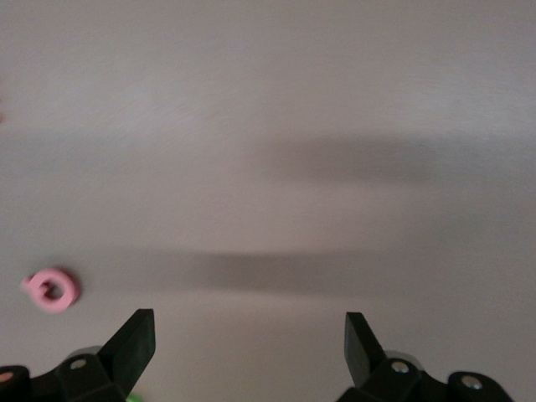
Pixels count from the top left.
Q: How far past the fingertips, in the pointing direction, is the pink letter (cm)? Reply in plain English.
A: 8.2 cm ahead.
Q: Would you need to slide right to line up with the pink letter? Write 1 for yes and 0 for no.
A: 0
